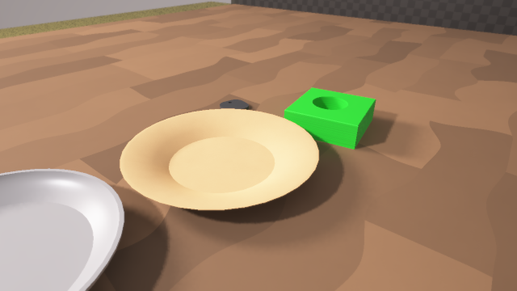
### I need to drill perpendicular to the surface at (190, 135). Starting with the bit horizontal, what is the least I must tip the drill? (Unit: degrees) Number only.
61

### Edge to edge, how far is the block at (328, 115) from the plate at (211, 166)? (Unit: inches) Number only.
0.2

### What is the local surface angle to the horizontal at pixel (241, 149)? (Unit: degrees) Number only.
0

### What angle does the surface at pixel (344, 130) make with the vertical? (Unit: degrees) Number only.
0

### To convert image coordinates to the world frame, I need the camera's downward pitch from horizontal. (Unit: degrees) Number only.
29

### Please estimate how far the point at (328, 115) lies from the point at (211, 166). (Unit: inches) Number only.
4.3

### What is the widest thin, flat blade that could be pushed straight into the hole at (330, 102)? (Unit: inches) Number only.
1.3

